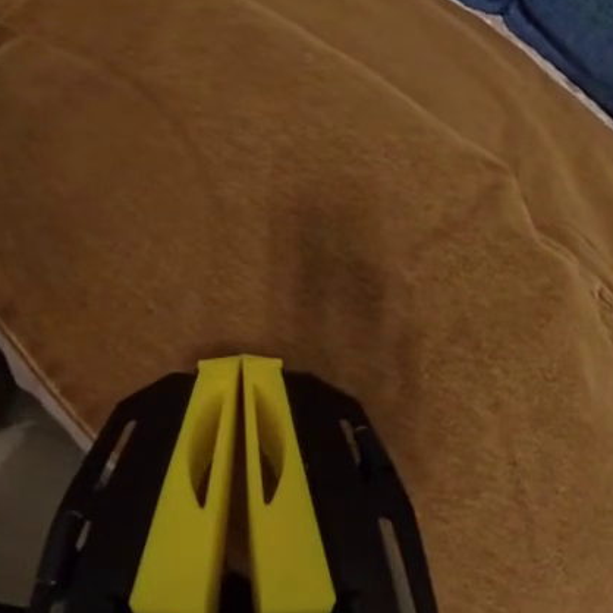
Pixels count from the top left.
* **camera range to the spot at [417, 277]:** 22.2 cm
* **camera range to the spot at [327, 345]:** 20.2 cm
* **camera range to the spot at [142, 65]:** 24.8 cm
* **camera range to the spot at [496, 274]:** 22.9 cm
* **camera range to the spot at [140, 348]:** 18.9 cm
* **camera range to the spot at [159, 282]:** 20.1 cm
